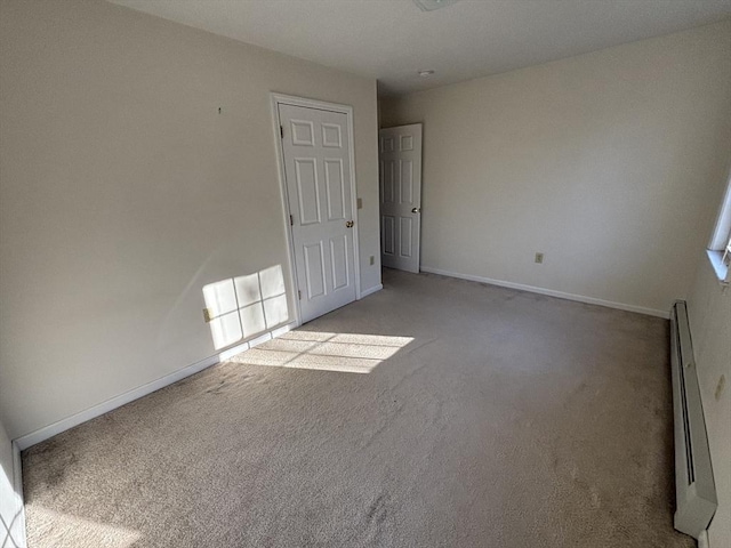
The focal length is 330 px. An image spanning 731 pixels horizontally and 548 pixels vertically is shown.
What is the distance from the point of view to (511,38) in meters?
2.51

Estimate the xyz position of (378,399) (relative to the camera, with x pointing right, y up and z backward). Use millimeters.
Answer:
(85, -810, -2148)

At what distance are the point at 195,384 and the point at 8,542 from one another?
1175 millimetres

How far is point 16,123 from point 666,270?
467 centimetres

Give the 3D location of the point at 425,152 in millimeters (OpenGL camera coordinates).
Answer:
(777, 1577, -4297)

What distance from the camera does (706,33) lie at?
97.4 inches

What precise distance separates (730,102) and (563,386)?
2499mm

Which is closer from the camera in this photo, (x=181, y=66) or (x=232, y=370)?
(x=181, y=66)

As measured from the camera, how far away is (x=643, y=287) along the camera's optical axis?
10.3ft

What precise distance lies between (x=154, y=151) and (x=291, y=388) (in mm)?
1771

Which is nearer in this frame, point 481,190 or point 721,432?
point 721,432

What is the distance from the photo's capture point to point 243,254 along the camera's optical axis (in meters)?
2.65

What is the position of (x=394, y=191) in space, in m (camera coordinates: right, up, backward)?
(0.40, 1.15, -4.60)

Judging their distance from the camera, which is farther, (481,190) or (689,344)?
(481,190)

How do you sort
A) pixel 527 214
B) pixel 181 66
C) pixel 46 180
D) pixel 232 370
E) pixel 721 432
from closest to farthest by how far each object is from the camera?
pixel 721 432 < pixel 46 180 < pixel 181 66 < pixel 232 370 < pixel 527 214

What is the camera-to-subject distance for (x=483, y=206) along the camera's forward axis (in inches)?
157

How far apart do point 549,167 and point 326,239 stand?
7.94ft

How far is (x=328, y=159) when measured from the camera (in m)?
3.14

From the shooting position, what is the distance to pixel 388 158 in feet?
14.9

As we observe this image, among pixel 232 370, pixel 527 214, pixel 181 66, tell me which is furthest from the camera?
pixel 527 214

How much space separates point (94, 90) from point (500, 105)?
11.6 feet

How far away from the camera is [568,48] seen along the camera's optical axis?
2799 mm

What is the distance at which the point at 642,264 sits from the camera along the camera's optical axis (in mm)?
3100
